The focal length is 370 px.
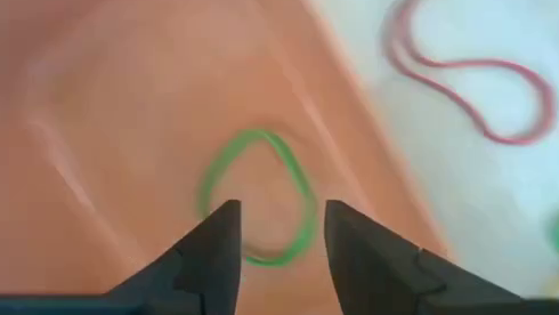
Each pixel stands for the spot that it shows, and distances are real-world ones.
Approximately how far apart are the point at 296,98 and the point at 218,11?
1.95 inches

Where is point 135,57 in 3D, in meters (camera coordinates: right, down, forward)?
(-0.063, -0.043, 0.154)

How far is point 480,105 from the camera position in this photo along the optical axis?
0.561ft

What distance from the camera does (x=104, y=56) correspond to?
0.503 feet

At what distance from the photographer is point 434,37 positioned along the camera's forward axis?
0.16 m

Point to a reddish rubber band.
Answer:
(469, 73)

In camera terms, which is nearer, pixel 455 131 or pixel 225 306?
pixel 225 306

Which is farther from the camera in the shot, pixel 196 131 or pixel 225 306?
pixel 196 131

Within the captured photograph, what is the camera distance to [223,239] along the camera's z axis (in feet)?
0.25

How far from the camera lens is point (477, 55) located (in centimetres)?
16.5

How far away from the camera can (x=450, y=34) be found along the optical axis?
163 mm

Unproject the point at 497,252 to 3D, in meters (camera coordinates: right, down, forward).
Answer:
(0.105, 0.046, 0.190)

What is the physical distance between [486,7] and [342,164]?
0.290ft

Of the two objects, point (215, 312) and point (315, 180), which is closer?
point (215, 312)

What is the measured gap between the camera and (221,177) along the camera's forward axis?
17.0 cm

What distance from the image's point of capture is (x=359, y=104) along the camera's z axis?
0.17m

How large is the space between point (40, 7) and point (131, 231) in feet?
0.36

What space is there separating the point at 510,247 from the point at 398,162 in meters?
0.07
